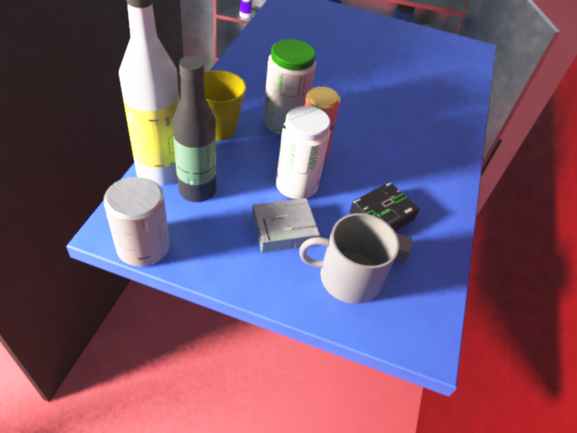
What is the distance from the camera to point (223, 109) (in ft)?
2.66

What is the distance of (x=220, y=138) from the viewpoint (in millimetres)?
870

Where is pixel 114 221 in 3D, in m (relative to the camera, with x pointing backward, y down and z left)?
(-0.620, 0.006, 0.217)

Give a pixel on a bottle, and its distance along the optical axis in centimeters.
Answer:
[194, 135], 67.3 centimeters

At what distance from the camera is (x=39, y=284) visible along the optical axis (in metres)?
1.18

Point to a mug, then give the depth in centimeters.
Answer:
(361, 248), 73.4 centimeters

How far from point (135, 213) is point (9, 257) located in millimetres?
586

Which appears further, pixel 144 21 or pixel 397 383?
pixel 397 383

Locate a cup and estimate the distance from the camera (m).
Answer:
[224, 91], 0.873 m

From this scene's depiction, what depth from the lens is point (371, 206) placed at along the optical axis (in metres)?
0.77

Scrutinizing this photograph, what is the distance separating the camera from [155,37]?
24.86 inches

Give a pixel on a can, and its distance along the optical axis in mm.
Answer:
(137, 220), 613 mm

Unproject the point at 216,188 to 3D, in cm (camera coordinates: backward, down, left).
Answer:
(-80.2, -4.5, 11.6)

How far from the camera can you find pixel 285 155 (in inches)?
29.29

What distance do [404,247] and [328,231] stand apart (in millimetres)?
118

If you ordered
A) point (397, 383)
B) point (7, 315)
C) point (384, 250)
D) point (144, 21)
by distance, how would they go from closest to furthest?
point (144, 21) → point (384, 250) → point (7, 315) → point (397, 383)

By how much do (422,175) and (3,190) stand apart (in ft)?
2.59

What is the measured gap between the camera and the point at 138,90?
65.2 cm

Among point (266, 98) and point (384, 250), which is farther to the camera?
point (266, 98)

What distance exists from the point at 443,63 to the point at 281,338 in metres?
0.97

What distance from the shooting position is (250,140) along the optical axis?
0.88m
